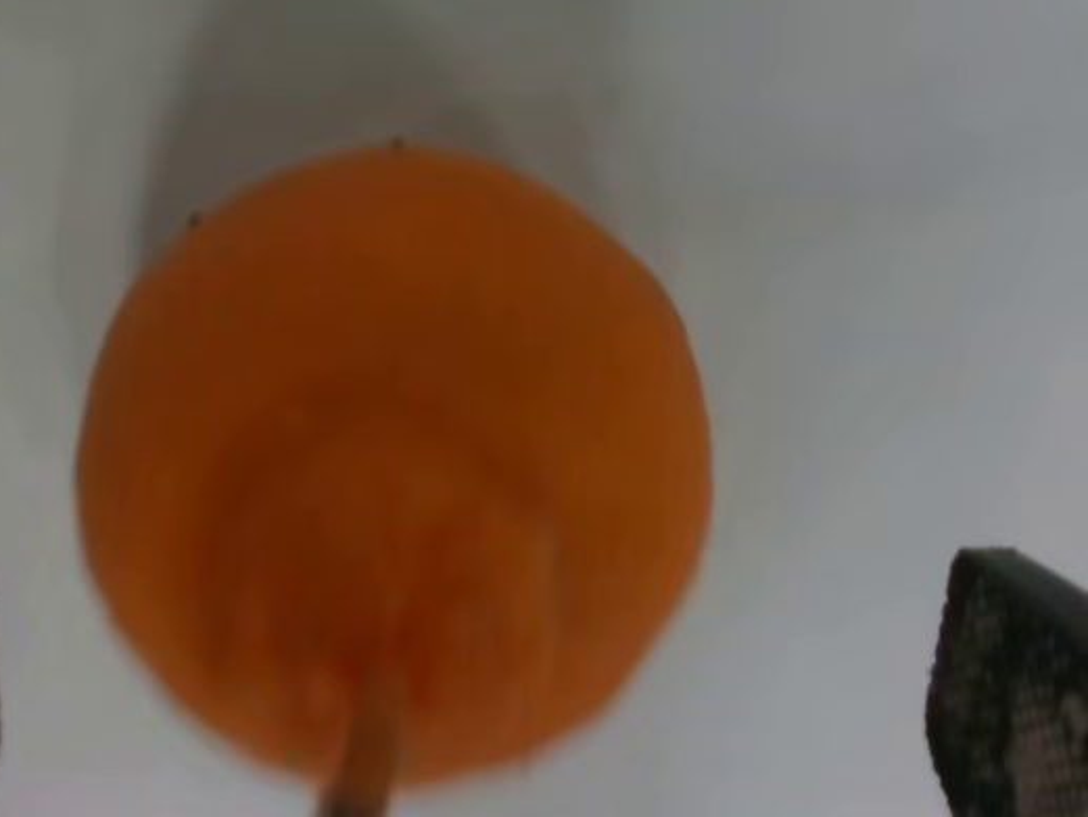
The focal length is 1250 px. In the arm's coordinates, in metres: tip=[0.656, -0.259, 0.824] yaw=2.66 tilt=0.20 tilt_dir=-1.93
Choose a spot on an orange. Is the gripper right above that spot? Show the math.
Orange: pixel (393, 467)
Spot straight below the gripper: (461, 578)
Gap right in the picture ≈ -0.008 m
Gap up in the picture ≈ 0.011 m
Picture right, in the arm's axes = (cos(yaw), sin(yaw)) = (cos(2.66), sin(2.66)) = (-0.886, 0.463)
Picture up, in the arm's axes = (-sin(yaw), cos(yaw)) = (-0.463, -0.886)
Move = gap right × picture right + gap up × picture up = -0.008 × (-0.886, 0.463) + 0.011 × (-0.463, -0.886) = (0.002, -0.013) m
Target = tip + move = (0.656, -0.259) + (0.002, -0.013) = (0.658, -0.272) m
Length of the move = √(0.002² + (-0.013)²) = 0.013 m
Lined up (within 0.02 m)? 0.013 < 0.02, so yes
